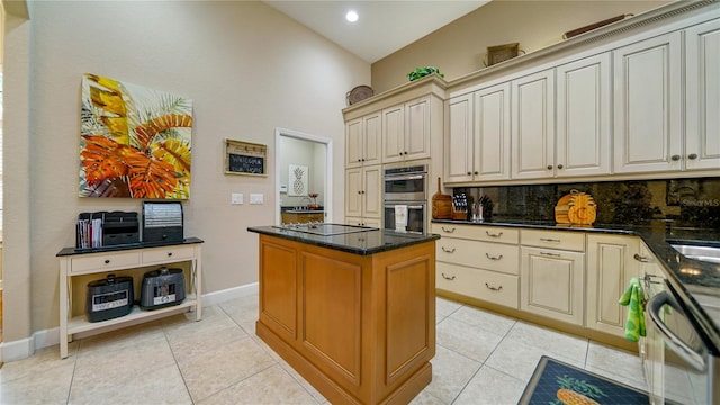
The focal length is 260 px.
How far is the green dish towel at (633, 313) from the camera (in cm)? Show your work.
Endpoints: (632, 278), (633, 342)
Actual size: about 32.9 cm
Apparent size = sqrt((633 - 632)^2 + (342 - 278)^2) = 64 px
Distance from the camera = focal length * actual size / apparent size = 260 * 32.9 / 64 = 133.7 cm
